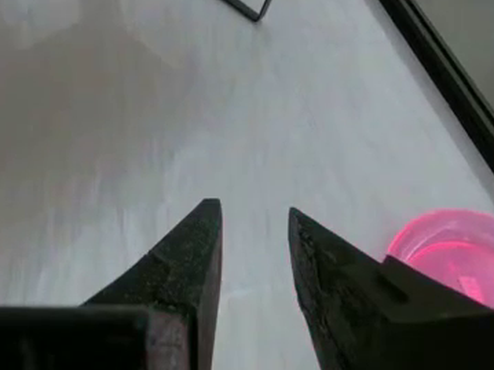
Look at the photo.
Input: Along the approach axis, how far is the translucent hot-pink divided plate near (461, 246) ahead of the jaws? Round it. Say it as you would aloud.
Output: Fourteen centimetres
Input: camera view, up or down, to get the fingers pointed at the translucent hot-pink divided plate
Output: Down
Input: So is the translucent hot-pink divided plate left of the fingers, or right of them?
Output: Right
